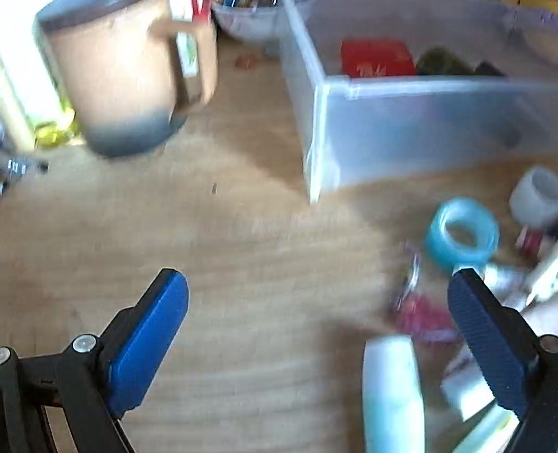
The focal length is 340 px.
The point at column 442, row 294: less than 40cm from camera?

Yep.

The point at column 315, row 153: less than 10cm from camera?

Nope.

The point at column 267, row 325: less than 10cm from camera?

Nope.

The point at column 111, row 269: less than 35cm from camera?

Yep.

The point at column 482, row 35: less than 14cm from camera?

Nope.

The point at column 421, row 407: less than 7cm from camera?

Nope.

